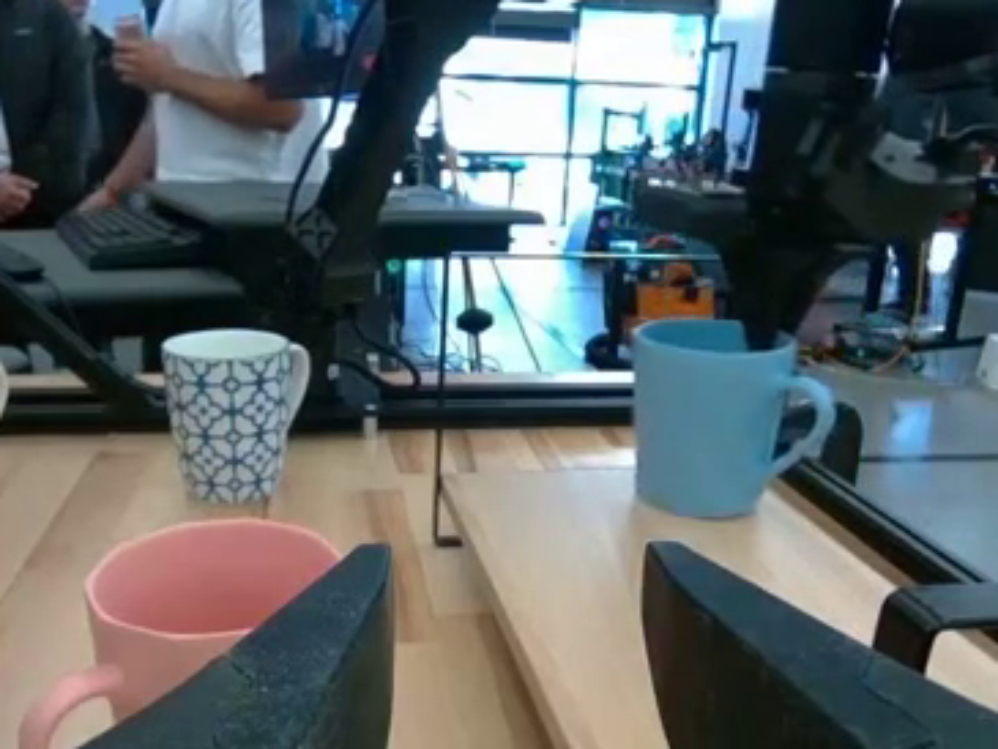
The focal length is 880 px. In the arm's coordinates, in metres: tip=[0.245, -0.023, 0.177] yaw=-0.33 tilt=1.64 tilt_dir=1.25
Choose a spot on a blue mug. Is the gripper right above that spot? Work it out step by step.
Blue mug: at (715, 386)
Spot straight below the gripper: below the picture
Offset right in the picture ~ 0.136 m
Offset up in the picture ~ 0.360 m
Picture right, in the arm's axes = (cos(yaw), sin(yaw)) = (cos(-0.33), sin(-0.33)) = (0.946, -0.324)
Picture up, in the arm's axes = (-sin(yaw), cos(yaw)) = (0.324, 0.946)
Move = offset right * picture right + offset up * picture up = 0.136 * (0.946, -0.324) + 0.360 * (0.324, 0.946) = (0.245, 0.296) m
New position = tip + move = (0.245, -0.023) + (0.245, 0.296) = (0.490, 0.273) m
Length of the move = sqrt(0.245**2 + 0.296**2) = 0.384 m
Lined up (within 0.02 m)? 0.384 >= 0.02, so no
